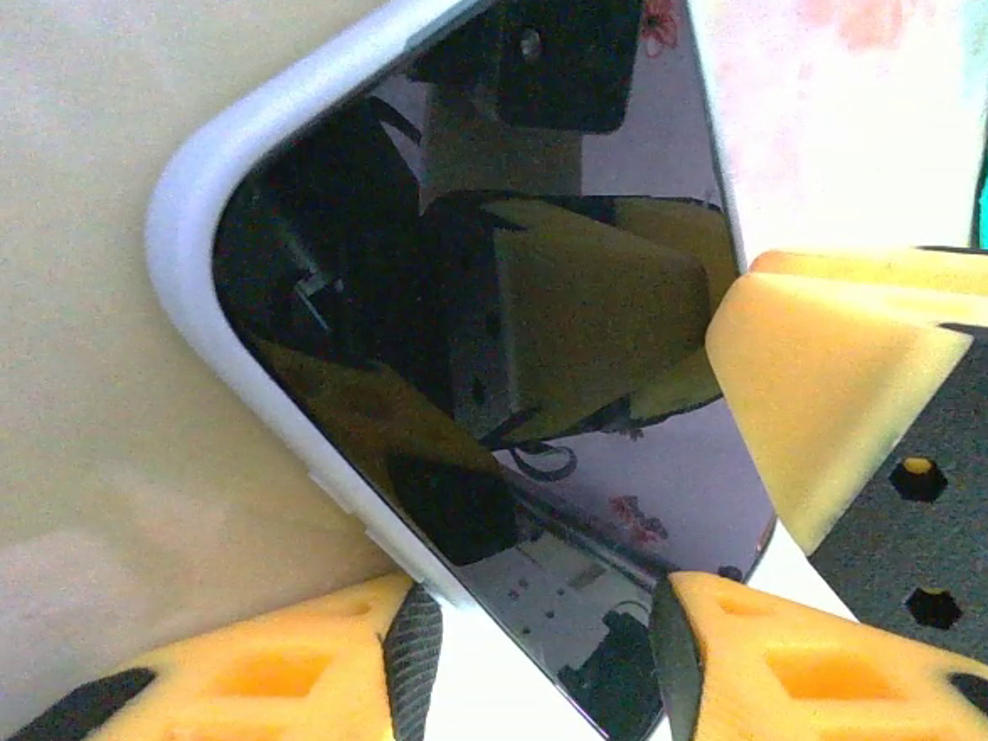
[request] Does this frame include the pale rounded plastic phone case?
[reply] Yes.
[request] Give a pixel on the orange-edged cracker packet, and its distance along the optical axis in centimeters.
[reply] No orange-edged cracker packet in view.
